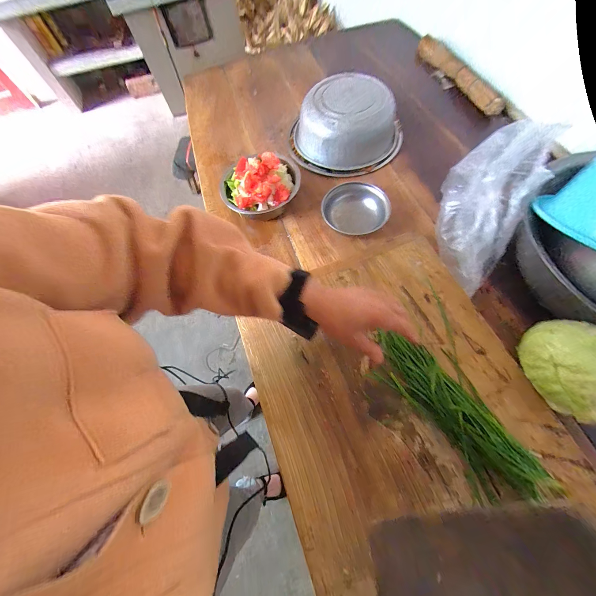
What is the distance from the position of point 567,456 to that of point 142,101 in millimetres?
2743

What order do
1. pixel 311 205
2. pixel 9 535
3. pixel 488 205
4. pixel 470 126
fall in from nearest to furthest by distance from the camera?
pixel 9 535 → pixel 488 205 → pixel 311 205 → pixel 470 126

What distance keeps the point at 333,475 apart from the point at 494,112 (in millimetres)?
967

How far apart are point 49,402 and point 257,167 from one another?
53.1 centimetres

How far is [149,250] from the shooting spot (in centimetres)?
24.2

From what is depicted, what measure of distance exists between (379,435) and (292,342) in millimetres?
199

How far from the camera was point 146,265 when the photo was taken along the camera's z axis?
248mm

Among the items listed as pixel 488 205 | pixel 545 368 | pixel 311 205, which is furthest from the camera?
pixel 311 205

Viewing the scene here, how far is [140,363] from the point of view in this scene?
8.08 inches

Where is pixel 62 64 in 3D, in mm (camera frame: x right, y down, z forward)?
(-1651, -1633, 1761)

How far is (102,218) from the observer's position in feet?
0.73

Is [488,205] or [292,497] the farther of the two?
[488,205]

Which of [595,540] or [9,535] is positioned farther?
[595,540]

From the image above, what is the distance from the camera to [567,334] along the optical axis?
13.71 inches

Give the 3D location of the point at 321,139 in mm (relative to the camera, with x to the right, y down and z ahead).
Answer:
(55, -378, 600)

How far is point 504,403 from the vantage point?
386mm

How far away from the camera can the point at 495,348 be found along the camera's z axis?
1.347 feet

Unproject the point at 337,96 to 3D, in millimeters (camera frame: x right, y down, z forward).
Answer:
(96, -494, 617)

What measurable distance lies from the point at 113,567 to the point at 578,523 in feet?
1.12

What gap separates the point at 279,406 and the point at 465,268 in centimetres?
43.3

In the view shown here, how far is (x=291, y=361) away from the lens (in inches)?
17.41

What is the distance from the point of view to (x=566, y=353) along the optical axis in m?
0.34

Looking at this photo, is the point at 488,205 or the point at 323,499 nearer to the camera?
the point at 323,499
